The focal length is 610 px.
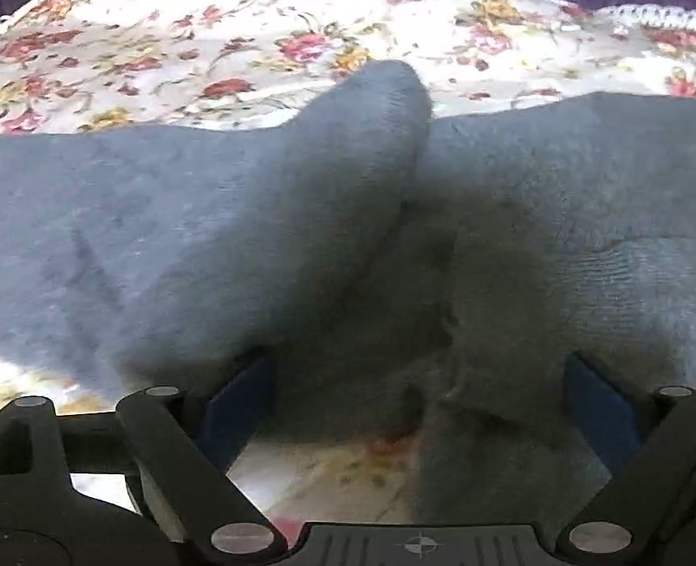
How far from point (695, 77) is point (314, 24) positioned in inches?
8.06

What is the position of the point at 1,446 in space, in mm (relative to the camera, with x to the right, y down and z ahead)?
(-56, 27, 83)

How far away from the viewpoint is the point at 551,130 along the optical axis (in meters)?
0.232

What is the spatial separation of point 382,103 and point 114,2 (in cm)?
27.3

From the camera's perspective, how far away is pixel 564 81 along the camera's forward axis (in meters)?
0.265

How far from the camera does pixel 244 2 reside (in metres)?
0.311

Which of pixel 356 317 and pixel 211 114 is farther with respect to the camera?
pixel 211 114

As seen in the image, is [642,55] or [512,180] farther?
[642,55]

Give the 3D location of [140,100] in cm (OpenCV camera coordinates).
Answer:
(-10.0, -8.3, 26.6)

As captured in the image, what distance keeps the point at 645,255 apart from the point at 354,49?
0.177m

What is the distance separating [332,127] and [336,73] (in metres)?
0.114

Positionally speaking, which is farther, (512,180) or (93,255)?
(512,180)

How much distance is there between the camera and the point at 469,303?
0.562ft

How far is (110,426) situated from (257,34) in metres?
0.260

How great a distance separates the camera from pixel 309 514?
14.4 cm

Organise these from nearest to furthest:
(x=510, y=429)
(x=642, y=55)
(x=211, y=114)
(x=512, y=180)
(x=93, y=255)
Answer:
(x=510, y=429), (x=93, y=255), (x=512, y=180), (x=211, y=114), (x=642, y=55)

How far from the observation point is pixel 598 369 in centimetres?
12.3

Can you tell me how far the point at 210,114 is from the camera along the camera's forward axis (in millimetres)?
247

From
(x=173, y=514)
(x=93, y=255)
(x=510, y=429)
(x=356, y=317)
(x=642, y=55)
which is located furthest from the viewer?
(x=642, y=55)

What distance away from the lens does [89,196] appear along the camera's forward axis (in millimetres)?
207

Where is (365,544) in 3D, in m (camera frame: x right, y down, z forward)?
(0.001, 0.030, 0.064)

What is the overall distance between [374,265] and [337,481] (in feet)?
0.211

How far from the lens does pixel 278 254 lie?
0.166 m
